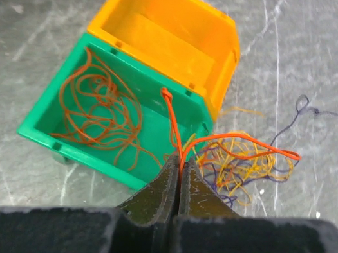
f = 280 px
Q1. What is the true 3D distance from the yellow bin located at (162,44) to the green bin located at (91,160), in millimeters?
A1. 212 millimeters

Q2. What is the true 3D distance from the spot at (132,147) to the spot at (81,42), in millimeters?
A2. 135 millimeters

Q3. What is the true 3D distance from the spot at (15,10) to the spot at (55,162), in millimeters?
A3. 194 millimeters

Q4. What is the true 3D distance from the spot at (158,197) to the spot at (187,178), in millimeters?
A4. 21 millimeters

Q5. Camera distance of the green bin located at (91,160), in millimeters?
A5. 261 millimeters

